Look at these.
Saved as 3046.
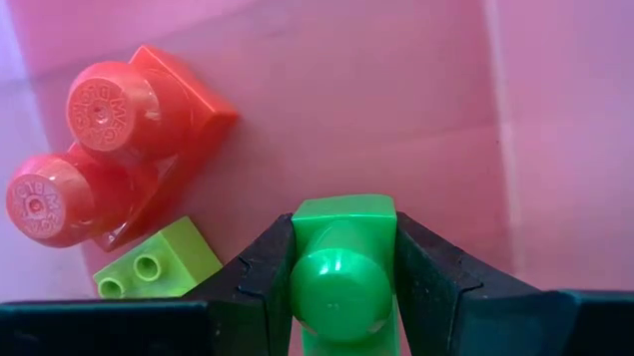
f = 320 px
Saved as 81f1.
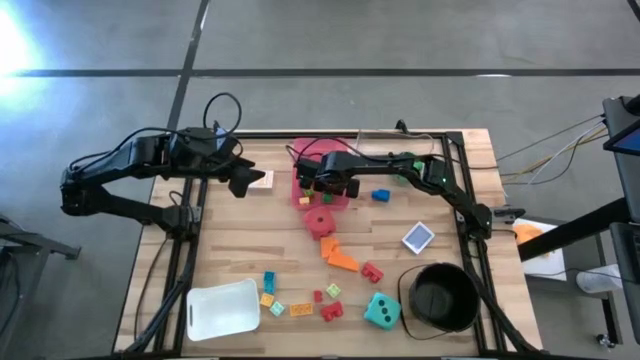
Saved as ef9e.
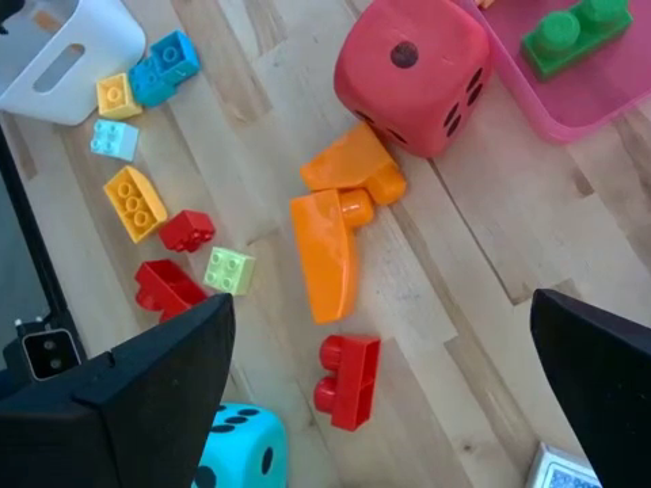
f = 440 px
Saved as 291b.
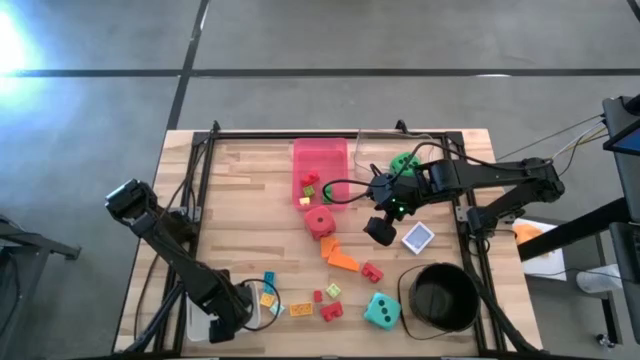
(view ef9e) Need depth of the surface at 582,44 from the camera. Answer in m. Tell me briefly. That's 0.279 metres.
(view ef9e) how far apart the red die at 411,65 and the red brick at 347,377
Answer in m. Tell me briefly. Looks like 0.211 metres.
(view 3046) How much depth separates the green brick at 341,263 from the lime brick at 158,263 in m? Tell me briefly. It's 0.027 metres farther away.
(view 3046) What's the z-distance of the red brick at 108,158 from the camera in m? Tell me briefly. Roughly 0.087 metres from the viewpoint.
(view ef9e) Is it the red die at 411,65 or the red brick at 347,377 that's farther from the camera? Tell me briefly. The more distant is the red brick.
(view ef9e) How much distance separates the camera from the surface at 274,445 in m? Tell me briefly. Maybe 0.336 metres.
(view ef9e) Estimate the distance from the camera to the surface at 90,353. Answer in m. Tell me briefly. Estimated at 0.430 metres.
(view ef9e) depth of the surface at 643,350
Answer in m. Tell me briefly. The surface at 643,350 sits about 0.073 metres away.
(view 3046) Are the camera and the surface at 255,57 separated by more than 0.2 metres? no
